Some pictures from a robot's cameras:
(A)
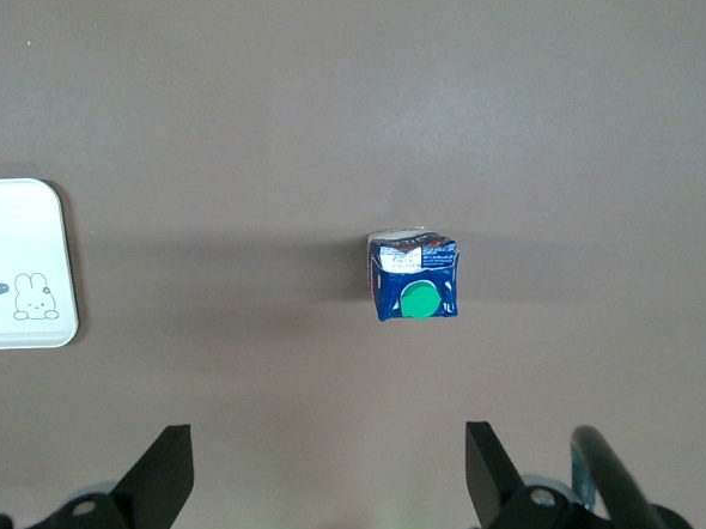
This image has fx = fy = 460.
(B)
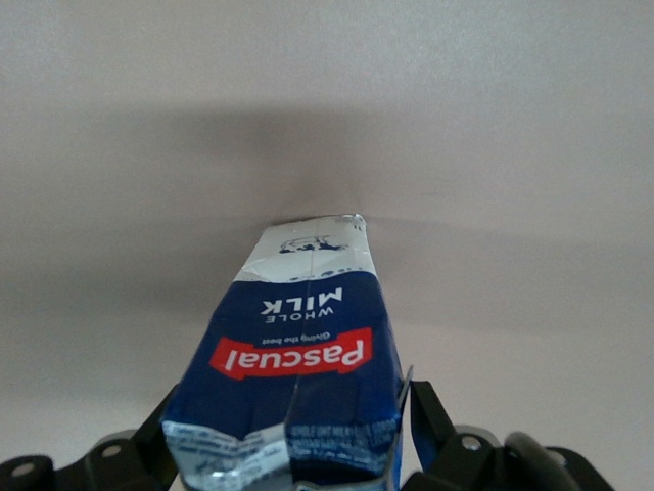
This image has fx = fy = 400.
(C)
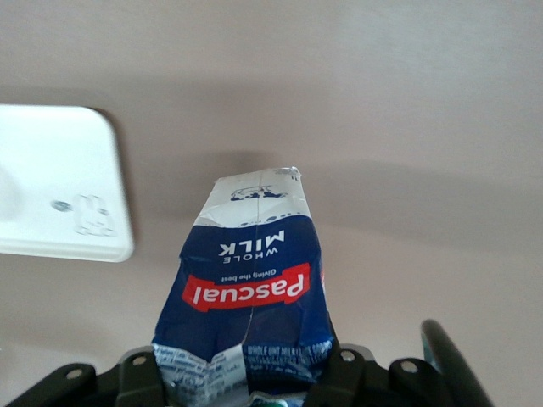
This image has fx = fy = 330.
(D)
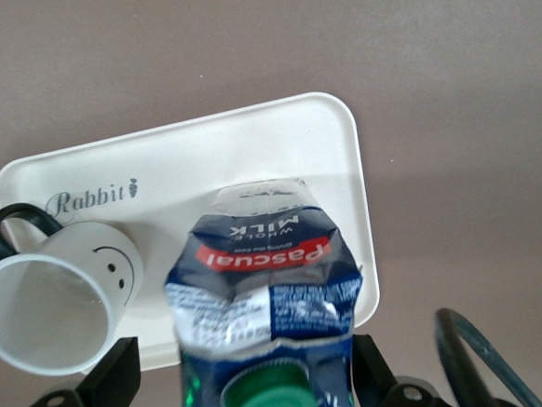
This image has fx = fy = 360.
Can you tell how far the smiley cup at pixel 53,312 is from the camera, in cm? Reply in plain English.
Somewhere near 29.4 centimeters.
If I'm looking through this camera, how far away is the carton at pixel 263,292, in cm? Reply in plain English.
Roughly 12.1 centimeters.
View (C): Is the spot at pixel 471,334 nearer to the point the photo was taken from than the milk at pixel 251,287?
No.
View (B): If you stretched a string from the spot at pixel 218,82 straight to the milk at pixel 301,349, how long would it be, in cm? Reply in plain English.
About 20.1 centimeters, straight-line.
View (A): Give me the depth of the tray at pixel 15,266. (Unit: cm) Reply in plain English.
Roughly 60.0 centimeters.
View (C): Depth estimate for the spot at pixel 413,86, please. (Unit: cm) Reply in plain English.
Looks like 35.3 centimeters.
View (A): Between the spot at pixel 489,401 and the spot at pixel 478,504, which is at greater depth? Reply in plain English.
The spot at pixel 489,401, by depth.
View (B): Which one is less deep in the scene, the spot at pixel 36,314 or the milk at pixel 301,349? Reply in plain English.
Should be the milk at pixel 301,349.
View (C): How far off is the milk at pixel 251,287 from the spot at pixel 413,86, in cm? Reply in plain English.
Looks like 31.6 centimeters.
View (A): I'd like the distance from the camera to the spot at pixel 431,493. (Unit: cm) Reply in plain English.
About 65.4 centimeters.
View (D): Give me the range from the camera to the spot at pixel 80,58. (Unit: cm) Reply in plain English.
About 28.4 centimeters from the camera.
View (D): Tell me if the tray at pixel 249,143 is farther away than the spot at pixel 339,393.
Yes.
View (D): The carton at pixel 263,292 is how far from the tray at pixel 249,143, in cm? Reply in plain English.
Estimated: 19.7 centimeters.
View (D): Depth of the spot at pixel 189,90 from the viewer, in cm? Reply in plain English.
Estimated at 29.3 centimeters.
